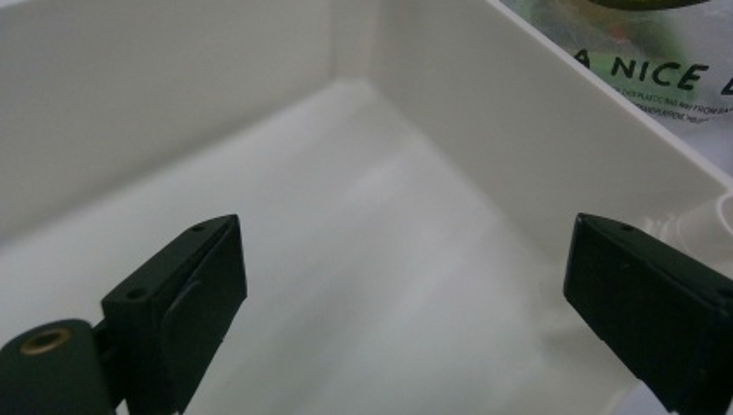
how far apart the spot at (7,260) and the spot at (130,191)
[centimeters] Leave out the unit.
5.2

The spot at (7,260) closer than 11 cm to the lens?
no

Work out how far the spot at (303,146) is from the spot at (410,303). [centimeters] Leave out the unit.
9.5

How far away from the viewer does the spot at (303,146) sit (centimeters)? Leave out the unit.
19.4

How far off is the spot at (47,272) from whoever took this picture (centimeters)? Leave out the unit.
15.2

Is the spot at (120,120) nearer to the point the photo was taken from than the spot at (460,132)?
yes

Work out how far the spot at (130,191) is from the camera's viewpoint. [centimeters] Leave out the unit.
17.2

